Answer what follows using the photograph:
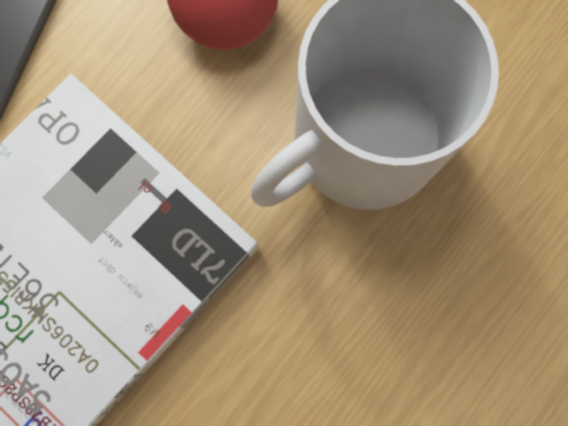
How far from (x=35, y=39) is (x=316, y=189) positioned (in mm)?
184

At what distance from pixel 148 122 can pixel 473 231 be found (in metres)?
0.19

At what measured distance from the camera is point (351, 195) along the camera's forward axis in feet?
1.19

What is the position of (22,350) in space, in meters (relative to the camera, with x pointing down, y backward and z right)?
(0.071, -0.361, -0.134)

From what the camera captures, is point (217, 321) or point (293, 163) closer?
point (293, 163)

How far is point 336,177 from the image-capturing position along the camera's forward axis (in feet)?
1.11

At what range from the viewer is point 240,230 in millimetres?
371

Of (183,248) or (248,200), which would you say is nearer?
(183,248)

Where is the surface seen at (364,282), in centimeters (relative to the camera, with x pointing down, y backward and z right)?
(3.8, -38.6, 4.4)

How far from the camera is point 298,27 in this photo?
0.41 metres

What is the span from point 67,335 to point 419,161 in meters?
0.20

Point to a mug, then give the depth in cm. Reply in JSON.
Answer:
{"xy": [382, 100], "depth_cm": 39.9}

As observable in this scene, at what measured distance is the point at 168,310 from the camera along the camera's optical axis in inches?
14.33

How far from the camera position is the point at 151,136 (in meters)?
0.40

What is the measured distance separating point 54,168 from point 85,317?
82 millimetres

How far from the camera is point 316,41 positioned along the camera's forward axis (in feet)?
1.04

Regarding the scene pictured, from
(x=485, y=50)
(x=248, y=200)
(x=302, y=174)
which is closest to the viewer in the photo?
(x=485, y=50)

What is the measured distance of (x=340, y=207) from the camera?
1.290 feet
